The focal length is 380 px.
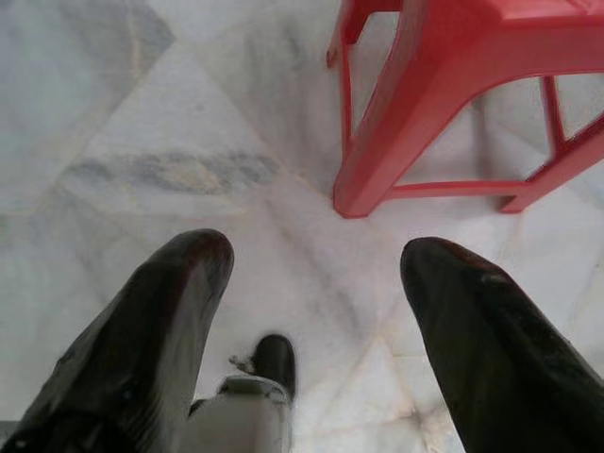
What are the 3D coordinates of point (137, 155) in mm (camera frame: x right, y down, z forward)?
(-291, -124, 665)

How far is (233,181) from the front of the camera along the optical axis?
65.4cm

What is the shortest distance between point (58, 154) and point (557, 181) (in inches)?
31.61

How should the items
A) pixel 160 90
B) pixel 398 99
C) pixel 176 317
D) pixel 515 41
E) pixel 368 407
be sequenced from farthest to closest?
pixel 160 90, pixel 368 407, pixel 398 99, pixel 515 41, pixel 176 317

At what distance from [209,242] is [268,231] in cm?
54.8

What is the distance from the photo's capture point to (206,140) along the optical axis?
0.67 m

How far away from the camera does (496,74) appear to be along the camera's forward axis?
0.823 ft

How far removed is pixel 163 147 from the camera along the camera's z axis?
0.67 m

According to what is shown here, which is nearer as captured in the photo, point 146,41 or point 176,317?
point 176,317

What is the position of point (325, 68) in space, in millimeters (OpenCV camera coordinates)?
(44, -286, 683)

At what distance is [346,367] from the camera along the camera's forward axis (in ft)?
1.98

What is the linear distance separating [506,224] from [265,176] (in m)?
0.42

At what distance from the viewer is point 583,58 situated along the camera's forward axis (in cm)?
23.7

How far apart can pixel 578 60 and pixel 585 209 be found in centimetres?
50.9

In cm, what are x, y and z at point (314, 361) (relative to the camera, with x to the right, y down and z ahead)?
(2.2, 22.1, 60.6)

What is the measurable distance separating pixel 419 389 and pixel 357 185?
350mm

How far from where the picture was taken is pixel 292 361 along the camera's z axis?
0.59 metres

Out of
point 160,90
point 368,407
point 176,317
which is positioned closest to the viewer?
point 176,317

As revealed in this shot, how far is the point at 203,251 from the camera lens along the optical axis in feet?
0.28

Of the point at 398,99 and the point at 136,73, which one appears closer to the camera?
the point at 398,99

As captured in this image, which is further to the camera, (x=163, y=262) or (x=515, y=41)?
(x=515, y=41)

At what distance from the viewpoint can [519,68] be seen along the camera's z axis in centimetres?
24.4

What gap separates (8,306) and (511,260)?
2.791ft
